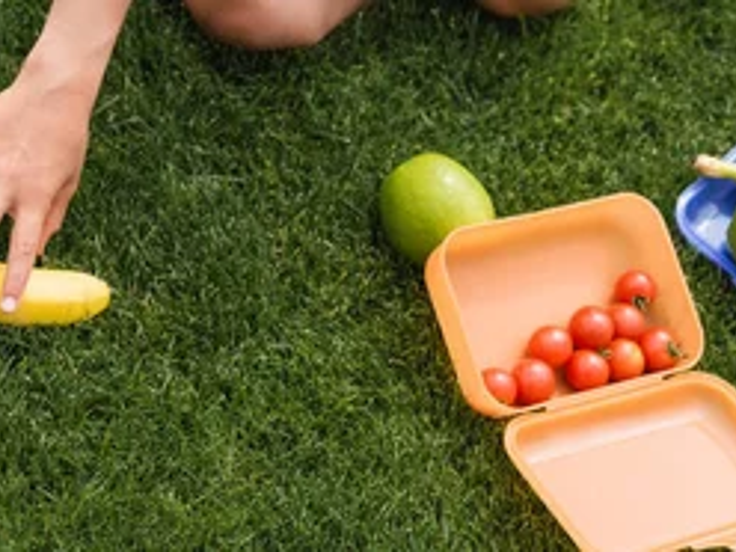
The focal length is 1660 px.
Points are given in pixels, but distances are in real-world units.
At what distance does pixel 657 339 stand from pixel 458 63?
0.59 metres

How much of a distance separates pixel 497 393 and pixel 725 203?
620 mm

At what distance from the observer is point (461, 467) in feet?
7.64

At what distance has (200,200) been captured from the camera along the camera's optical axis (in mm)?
2430

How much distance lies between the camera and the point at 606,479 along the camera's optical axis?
234 cm

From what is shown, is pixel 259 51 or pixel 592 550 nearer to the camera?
pixel 592 550

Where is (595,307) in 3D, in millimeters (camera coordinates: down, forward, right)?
(46, 2477, 337)

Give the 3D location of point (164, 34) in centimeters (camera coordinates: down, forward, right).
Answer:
(-37, 255, -31)

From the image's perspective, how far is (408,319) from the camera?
2426 mm

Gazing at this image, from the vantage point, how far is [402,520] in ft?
7.37

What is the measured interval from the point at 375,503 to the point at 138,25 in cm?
85

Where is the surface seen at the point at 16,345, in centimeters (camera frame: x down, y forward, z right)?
(9, 221, -47)

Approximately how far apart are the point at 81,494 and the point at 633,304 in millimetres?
887

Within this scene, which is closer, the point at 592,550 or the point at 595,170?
the point at 592,550

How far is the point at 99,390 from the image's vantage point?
2209 mm

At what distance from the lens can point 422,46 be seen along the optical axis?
8.92 feet

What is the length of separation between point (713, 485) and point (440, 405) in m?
0.40

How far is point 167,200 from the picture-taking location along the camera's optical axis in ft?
7.90

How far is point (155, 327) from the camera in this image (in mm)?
2287

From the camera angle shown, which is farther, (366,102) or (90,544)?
(366,102)

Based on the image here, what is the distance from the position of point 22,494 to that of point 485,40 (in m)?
1.14
